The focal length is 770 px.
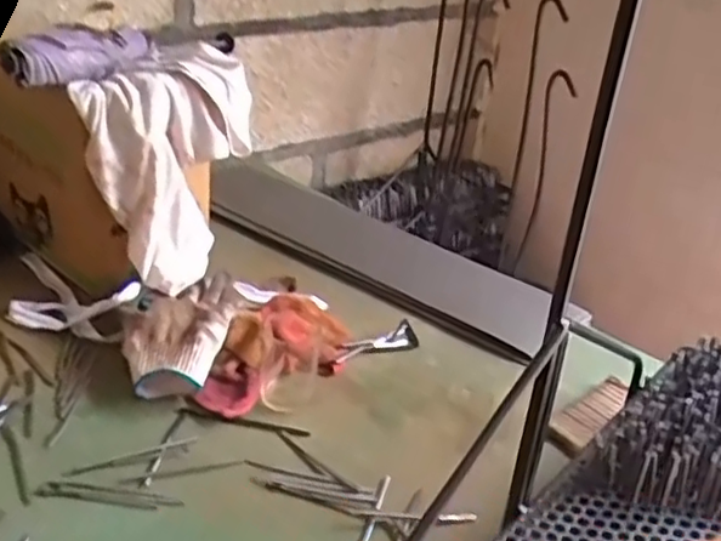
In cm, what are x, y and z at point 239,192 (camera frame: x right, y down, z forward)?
(-19.8, -12.8, 127.0)

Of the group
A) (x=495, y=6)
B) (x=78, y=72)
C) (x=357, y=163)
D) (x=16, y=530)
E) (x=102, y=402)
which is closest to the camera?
(x=16, y=530)

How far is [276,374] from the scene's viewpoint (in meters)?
0.768

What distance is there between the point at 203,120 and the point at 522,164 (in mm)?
915

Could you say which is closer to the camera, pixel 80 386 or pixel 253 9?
pixel 80 386

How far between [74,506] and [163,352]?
0.180 m

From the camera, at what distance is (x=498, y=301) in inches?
43.78

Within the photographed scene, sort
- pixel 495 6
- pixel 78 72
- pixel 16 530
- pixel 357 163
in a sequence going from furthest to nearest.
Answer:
pixel 357 163, pixel 495 6, pixel 78 72, pixel 16 530

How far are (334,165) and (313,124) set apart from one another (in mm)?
173

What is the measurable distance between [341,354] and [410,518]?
0.746ft

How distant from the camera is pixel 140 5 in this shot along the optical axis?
117.7cm

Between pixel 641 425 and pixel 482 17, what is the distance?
106.6cm

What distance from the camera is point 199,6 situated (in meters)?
1.455

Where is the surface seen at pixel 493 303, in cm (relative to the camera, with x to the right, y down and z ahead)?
(19.2, 4.8, 111.7)

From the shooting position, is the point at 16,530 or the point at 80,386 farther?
the point at 80,386

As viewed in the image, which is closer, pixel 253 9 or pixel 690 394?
pixel 690 394

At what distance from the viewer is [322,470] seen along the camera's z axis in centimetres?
67.3

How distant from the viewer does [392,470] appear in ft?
2.266

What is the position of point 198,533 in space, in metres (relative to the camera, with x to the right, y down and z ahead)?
(-0.125, 0.203, 0.598)

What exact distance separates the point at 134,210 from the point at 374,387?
0.315m

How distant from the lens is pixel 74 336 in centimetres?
81.6

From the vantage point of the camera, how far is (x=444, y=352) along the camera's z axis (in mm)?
846

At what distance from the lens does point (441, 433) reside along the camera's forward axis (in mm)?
743
